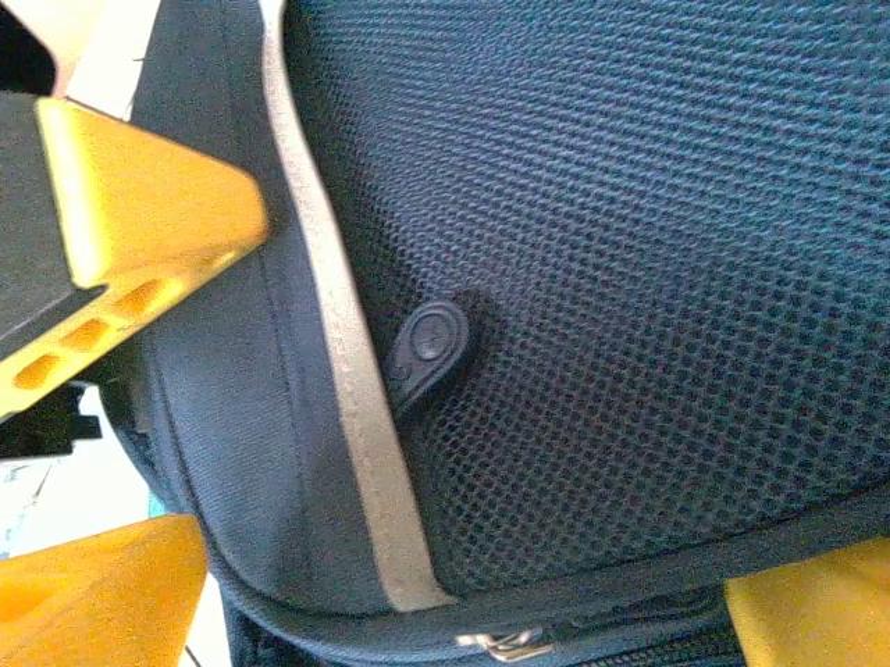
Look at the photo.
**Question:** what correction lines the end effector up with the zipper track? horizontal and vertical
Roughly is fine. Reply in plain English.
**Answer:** The offset is 37 millimeters to the right and 12 millimeters down.

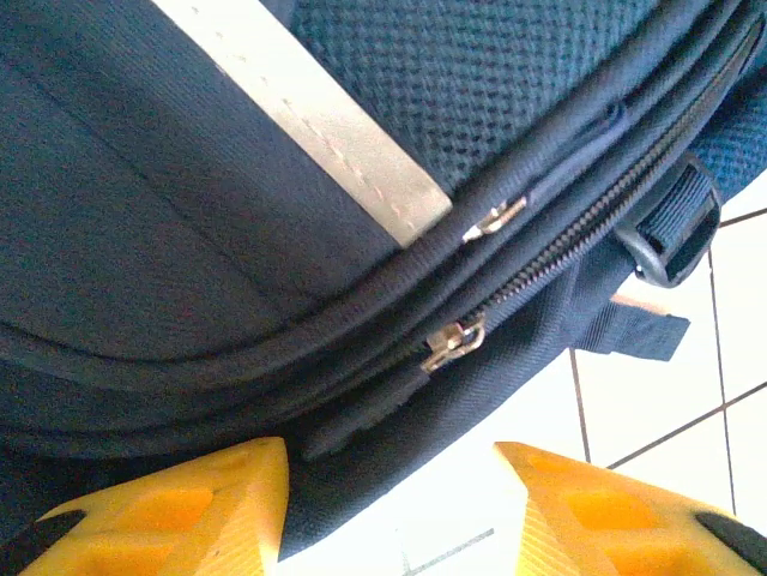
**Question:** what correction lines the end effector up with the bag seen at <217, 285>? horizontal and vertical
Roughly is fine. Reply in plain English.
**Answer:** The offset is 28 millimeters to the left and 38 millimeters up.

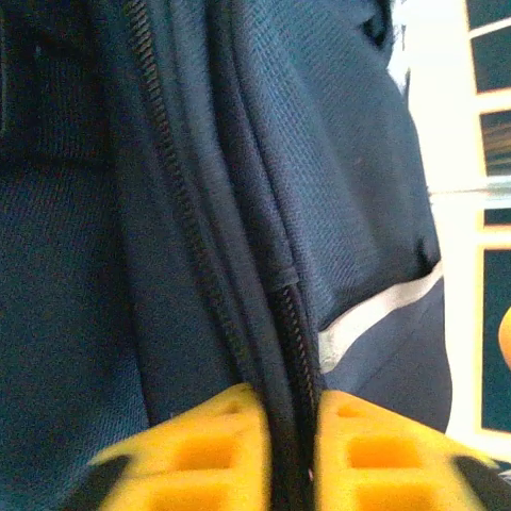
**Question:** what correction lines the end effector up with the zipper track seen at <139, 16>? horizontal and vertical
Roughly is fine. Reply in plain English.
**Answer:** The offset is 26 millimeters to the left and 78 millimeters up.

